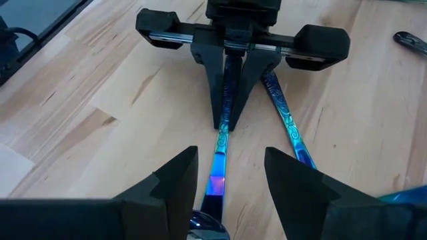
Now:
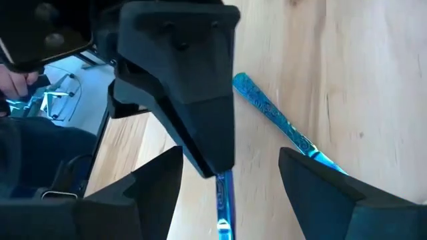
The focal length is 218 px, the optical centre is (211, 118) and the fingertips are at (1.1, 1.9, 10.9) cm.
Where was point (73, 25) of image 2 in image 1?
out of view
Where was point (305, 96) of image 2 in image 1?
[307, 98]
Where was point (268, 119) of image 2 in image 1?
[272, 101]
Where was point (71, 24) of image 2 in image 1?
out of view
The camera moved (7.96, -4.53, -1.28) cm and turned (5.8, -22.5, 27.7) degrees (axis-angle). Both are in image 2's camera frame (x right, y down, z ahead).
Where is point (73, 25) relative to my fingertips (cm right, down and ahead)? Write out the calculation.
In image 1: out of view, so can't triangulate
Depth by eye ≈ 11.4 cm
Right of the camera = (x − centre x) × depth / focal length = (73 − 211) × 11.4 / 218 = -7.2 cm
Down from the camera = (y − centre y) × depth / focal length = (25 − 118) × 11.4 / 218 = -4.9 cm
Offset = (right, down, depth) − fingertips = (-7.2, -4.9, 11.4) − (1.1, 1.9, 10.9) = (-8.3, -6.8, 0.5) cm
If I closed now, would that point be between the fingertips? no
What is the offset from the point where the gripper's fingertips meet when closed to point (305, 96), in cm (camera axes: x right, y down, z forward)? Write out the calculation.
In image 1: (307, 98)
Lens distortion: small
Corrected for the turn = (307, 98) rotated by (-5.8, 22.5, -27.7) degrees = (408, 39)
Shift in x = 408 − 305 = 103 px
Pixels from centre = 408 − 211 = 197 px
Depth = (focal length × move right − pixels from centre × move ahead) / shift = (218 × 7.96 − 197 × (-1.28)) / 103 = (1735.28 − (-252.16)) / 103 = 1987.44 / 103 = 19.3 cm
Right of the camera = (x − centre x) × depth / focal length = (305 − 211) × 19.3 / 218 = 8.3 cm
Down from the camera = (y − centre y) × depth / focal length = (96 − 118) × 19.3 / 218 = -1.9 cm
Offset = (right, down, depth) − fingertips = (8.3, -1.9, 19.3) − (1.1, 1.9, 10.9) = (7.2, -3.8, 8.4) cm
If I closed now, would that point be between the fingertips? no
